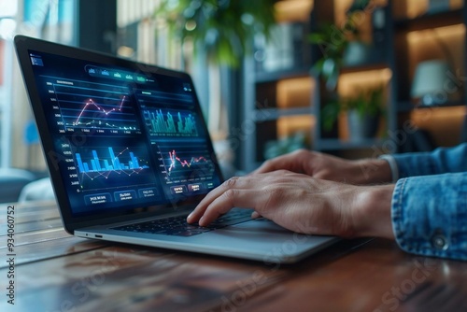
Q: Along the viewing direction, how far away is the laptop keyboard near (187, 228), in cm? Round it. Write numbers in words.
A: sixty-four centimetres
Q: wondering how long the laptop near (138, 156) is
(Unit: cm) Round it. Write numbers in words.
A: thirty-seven centimetres
